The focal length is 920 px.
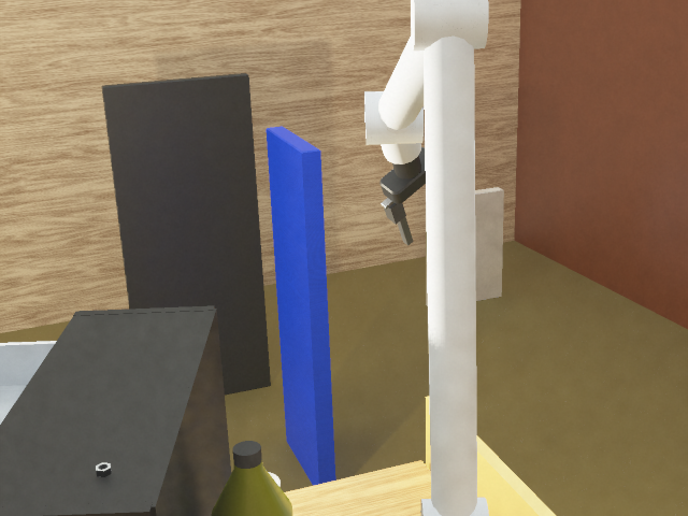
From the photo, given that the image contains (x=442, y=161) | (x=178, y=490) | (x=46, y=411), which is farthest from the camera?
(x=442, y=161)

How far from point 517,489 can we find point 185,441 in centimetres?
51.7

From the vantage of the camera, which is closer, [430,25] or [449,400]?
[430,25]

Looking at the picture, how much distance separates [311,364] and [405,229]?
150.4 centimetres

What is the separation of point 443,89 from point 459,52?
4.4cm

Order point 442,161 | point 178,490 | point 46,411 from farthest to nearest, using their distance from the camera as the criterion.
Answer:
point 442,161 → point 46,411 → point 178,490

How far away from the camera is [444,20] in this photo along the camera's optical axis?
990mm

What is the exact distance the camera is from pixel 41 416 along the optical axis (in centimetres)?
92.8

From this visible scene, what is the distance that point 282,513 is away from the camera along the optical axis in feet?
3.22

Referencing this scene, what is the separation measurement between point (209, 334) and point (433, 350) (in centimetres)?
26.9

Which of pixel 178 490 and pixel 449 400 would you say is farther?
pixel 449 400

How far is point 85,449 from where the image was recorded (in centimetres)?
86.4

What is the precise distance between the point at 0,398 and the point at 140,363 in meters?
0.24

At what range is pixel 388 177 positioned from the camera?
139.0cm

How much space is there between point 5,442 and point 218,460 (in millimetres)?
322

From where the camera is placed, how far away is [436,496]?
1118mm

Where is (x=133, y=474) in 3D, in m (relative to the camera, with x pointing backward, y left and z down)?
(-0.821, 0.187, 0.193)

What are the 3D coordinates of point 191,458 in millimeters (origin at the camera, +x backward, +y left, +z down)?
(-957, 158, 208)

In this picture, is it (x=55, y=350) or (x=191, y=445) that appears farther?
(x=55, y=350)

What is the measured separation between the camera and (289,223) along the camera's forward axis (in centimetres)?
289.8

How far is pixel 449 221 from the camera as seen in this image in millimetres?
1041

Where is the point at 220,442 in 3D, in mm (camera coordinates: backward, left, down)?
(-1172, 157, 234)

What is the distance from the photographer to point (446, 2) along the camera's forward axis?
0.99 meters
